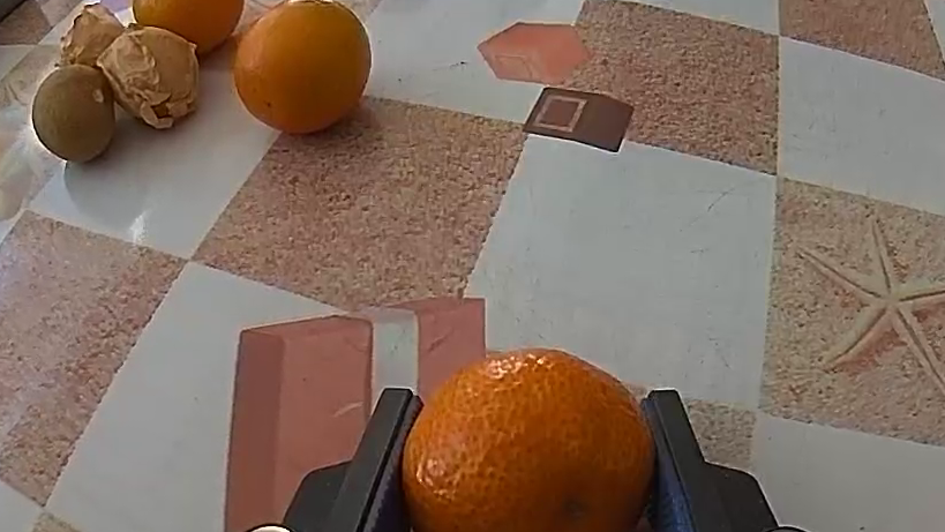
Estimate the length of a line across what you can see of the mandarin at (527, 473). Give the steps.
Physical span ~ 3.5 cm
Opposite edges: (416, 420), (636, 525)
Span in the image = sqrt((636 - 416)**2 + (525 - 420)**2) = 244 px
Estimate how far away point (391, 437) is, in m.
0.101
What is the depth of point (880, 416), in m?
0.128
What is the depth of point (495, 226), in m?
0.157
